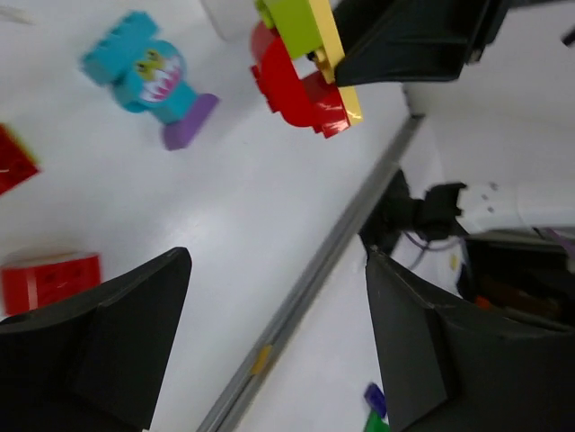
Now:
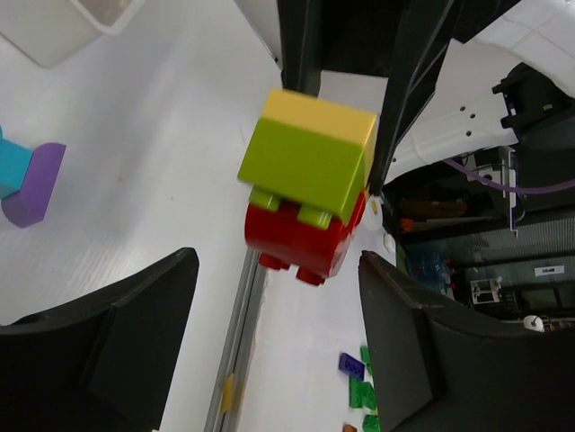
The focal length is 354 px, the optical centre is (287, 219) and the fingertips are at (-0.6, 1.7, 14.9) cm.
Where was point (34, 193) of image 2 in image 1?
[187, 126]
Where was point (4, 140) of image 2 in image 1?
[183, 81]
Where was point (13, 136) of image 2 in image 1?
[189, 81]
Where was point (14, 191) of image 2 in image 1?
[177, 120]
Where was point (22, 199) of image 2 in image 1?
[178, 128]
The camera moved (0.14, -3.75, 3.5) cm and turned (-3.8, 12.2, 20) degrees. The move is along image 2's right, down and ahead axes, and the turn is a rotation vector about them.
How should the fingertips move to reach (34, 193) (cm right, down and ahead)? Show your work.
In image 1: (187, 126)
Lens distortion: small
Corrected for the turn = (187, 126) rotated by (3.8, -12.2, -20) degrees = (63, 149)
Shift in y = 149 - 193 = -44 px
Pixels from centre = 149 - 219 = -70 px
Depth = (focal length · move down - pixels from centre · move ahead) / shift = (354 · (-3.75) - (-70) · 3.5) / (-44) = (-1327.5 - (-245)) / (-44) = -1082.5 / (-44) = 24.6 cm
Right of the camera ≈ -17.9 cm
Down from the camera ≈ -1.8 cm
From the fingertips = (right, down, depth) - fingertips = (-17.9, -1.8, 24.6) - (-0.6, 1.7, 14.9) = (-17.3, -3.5, 9.7) cm
Is that point where the fingertips would close? no
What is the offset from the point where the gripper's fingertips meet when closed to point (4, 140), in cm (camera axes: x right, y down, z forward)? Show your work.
In image 1: (183, 81)
Lens distortion: small
Corrected for the turn = (183, 81) rotated by (3.8, -12.2, -20) degrees = (38, 101)
Shift in y = 101 - 140 = -39 px
Pixels from centre = 101 - 219 = -118 px
Depth = (focal length · move down - pixels from centre · move ahead) / shift = (354 · (-3.75) - (-118) · 3.5) / (-39) = (-1327.5 - (-413)) / (-39) = -914.5 / (-39) = 23.4 cm
Right of the camera ≈ -19.0 cm
Down from the camera ≈ -5.3 cm
From the fingertips = (right, down, depth) - fingertips = (-19.0, -5.3, 23.4) - (-0.6, 1.7, 14.9) = (-18.4, -7.0, 8.5) cm
Is that point where the fingertips would close? no
